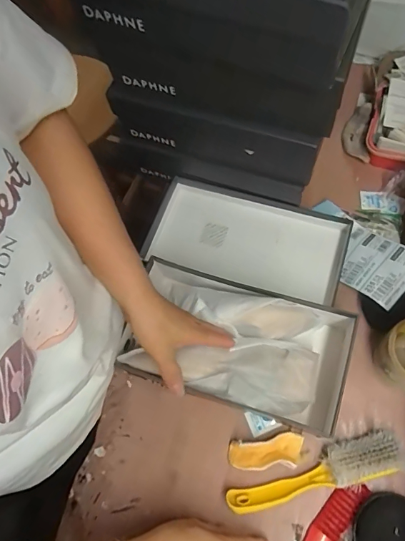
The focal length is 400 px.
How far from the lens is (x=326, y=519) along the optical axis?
1.632 feet

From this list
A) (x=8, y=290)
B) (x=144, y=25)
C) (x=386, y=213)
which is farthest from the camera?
(x=386, y=213)

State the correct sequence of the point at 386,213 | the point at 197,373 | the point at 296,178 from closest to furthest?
the point at 197,373
the point at 296,178
the point at 386,213

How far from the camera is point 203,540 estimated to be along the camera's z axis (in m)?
0.446

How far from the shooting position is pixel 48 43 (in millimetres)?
337

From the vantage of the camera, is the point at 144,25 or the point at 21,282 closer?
the point at 21,282

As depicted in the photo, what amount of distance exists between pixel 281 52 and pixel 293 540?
560mm

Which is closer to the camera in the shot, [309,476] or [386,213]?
[309,476]

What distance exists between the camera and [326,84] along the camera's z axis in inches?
15.47

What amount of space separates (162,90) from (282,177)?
200 millimetres

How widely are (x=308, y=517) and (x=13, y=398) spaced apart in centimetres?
40.8

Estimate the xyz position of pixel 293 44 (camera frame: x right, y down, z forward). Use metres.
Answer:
(0.086, -0.212, 0.367)

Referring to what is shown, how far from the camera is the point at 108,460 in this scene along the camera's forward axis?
0.567m

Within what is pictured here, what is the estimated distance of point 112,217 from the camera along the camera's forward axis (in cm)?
42.1

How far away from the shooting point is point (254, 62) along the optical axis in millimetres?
410

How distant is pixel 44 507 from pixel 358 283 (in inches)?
21.19

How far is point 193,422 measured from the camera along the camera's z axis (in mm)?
570

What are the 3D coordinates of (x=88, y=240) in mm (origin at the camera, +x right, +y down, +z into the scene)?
(-109, -30, 411)

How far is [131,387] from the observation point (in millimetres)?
601

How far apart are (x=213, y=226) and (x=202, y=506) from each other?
1.320ft

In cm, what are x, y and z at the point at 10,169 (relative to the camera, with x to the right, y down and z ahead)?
(-11.9, -6.4, 26.9)

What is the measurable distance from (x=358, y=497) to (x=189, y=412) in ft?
0.801
